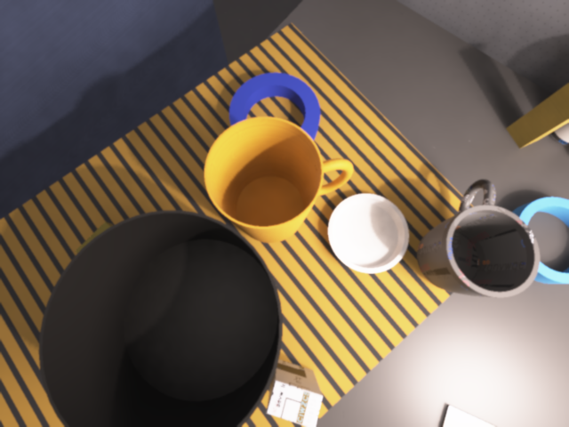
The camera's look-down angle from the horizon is 76 deg.
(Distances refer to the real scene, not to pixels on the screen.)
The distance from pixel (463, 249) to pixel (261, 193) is 247mm.
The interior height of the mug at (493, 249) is 78mm.
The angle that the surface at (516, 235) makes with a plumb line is 1 deg.
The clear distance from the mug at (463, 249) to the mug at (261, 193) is 104mm.
